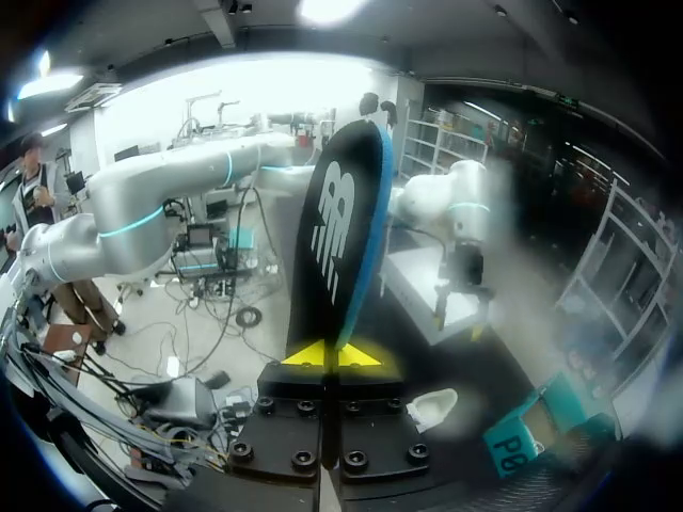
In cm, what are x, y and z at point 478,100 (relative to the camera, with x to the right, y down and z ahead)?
(315.3, -344.9, 325.0)

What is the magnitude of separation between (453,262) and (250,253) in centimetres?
196.8

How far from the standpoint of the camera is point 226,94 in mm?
2976

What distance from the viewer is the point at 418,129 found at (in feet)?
14.700

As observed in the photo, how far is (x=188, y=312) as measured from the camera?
1535mm

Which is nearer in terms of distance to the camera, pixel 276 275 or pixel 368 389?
pixel 368 389

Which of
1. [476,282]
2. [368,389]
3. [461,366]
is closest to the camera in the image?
[368,389]

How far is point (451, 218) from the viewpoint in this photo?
0.427 m

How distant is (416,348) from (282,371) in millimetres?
665

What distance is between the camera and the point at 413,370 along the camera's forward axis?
569mm

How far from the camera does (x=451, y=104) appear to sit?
12.713 feet

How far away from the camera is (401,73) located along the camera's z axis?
143.60 inches

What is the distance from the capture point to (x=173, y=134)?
9.641 ft

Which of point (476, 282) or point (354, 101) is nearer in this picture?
point (476, 282)

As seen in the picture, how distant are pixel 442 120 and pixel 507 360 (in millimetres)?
4158

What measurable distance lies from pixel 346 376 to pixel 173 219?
3631 millimetres

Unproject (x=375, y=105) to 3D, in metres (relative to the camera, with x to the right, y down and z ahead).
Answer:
(0.843, -3.183, 3.844)
